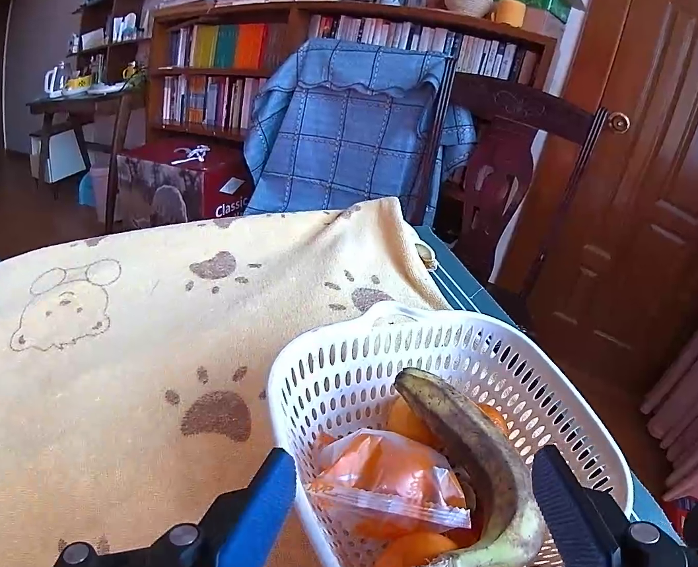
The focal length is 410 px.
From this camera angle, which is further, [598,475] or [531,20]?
[531,20]

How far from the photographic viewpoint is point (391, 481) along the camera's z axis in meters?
0.155

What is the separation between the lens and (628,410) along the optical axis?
47.05 inches

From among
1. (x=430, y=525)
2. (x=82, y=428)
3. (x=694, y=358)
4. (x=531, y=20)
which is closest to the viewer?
(x=430, y=525)

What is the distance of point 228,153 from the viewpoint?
1365 mm

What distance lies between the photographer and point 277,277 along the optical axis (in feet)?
1.171

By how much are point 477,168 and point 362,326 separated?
2.828 ft

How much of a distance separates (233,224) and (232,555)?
371mm

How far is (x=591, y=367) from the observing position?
1.354m

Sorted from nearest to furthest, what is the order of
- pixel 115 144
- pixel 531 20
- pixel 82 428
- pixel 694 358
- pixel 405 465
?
pixel 405 465 → pixel 82 428 → pixel 531 20 → pixel 694 358 → pixel 115 144

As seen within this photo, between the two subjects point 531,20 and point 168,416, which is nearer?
point 168,416

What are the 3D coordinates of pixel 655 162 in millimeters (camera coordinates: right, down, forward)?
(938, -435, 984)

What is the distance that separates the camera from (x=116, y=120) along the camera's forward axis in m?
1.546

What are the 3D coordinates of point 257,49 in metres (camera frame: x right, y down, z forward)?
(-0.382, -0.906, 1.359)

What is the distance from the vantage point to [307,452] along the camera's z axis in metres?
0.202

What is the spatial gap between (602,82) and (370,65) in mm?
715

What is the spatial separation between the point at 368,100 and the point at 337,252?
2.549 feet

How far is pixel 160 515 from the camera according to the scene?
17.7 cm

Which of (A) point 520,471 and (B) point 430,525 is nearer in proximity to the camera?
(B) point 430,525

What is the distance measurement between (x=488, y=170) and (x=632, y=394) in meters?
1.087

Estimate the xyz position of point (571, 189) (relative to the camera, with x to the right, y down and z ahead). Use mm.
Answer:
(514, -243, 846)

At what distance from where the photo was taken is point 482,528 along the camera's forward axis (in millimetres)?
144

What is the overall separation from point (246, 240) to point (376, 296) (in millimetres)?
144
